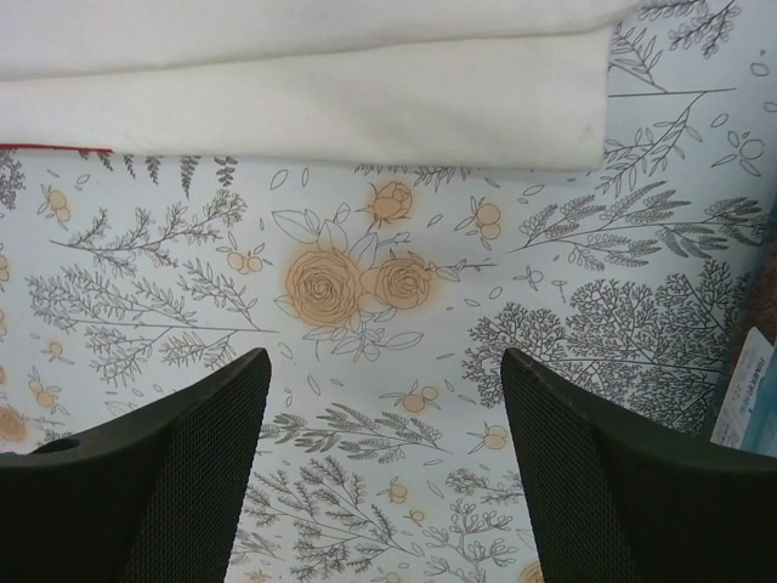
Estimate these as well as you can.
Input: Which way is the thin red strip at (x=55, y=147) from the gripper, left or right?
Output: left
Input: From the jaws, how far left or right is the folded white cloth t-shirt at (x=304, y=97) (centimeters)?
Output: 3.7 centimeters to the left
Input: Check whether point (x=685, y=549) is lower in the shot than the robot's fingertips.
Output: yes
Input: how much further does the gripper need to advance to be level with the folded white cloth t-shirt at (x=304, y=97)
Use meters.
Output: 0.123 meters
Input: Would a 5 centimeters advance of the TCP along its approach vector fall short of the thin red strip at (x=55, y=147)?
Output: yes
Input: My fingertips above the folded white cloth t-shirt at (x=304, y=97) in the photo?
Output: no
